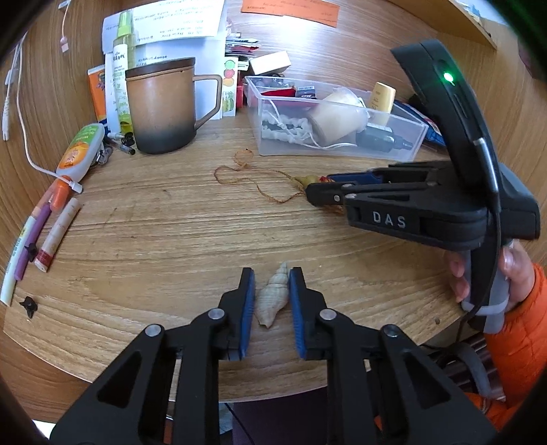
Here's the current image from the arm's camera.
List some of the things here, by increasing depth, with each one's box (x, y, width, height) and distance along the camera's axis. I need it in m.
- brown mug: [126, 58, 96, 96]; 0.173 m
- clear plastic box: [245, 76, 182, 86]; 0.214 m

